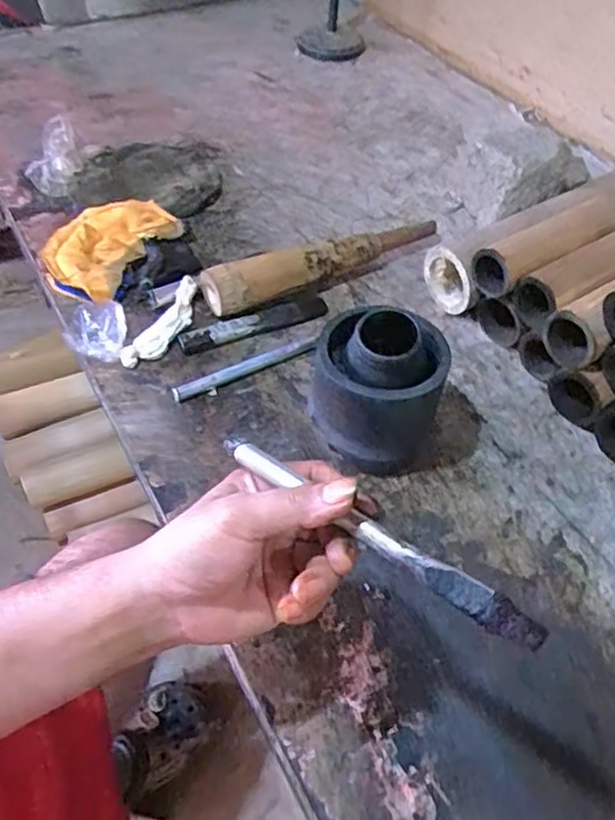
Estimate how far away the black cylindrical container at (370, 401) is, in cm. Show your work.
Edges: (378, 306), (378, 476)
Physical size across the line of sight ≈ 13.8 cm
Size in the image = 476 - 306 = 170 px
Focal length ≈ 650 px
Depth = focal length × physical size / size in the image = 650 × 13.8 / 170 = 52.8 cm
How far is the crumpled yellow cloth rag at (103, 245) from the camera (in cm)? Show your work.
Edges: (56, 291), (153, 200)
Physical size across the line of sight ≈ 14.5 cm
Size in the image = √((153 - 56)² + (291 - 200)²) = 133 px
Depth = focal length × physical size / size in the image = 650 × 14.5 / 133 = 70.9 cm
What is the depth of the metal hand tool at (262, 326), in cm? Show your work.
Edges: (179, 346), (325, 303)
Physical size across the line of sight ≈ 15.3 cm
Size in the image = √((325 - 179)² + (346 - 303)²) = 152 px
Depth = focal length × physical size / size in the image = 650 × 15.3 / 152 = 65.4 cm
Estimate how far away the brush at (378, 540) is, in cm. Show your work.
Edges: (235, 440), (541, 644)
Physical size across the line of sight ≈ 18.9 cm
Size in the image = √((541 - 235)² + (644 - 440)²) = 368 px
Depth = focal length × physical size / size in the image = 650 × 18.9 / 368 = 33.4 cm
